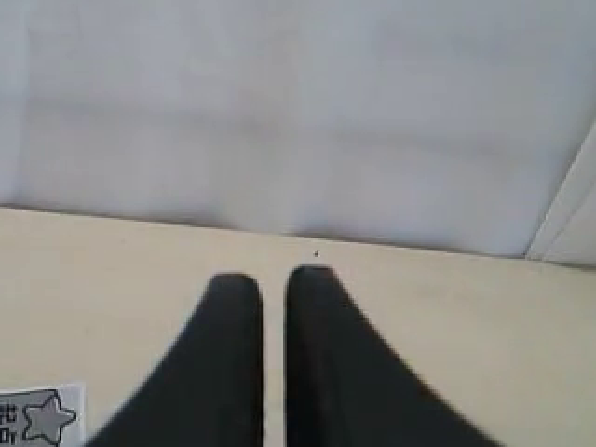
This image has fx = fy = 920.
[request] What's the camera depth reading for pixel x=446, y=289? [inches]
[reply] 32.7 inches
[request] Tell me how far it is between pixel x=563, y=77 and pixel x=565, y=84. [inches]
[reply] 0.3 inches
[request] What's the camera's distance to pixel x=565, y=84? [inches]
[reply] 29.8 inches
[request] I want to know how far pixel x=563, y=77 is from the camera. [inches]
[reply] 29.6 inches
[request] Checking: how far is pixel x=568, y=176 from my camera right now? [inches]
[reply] 32.0 inches
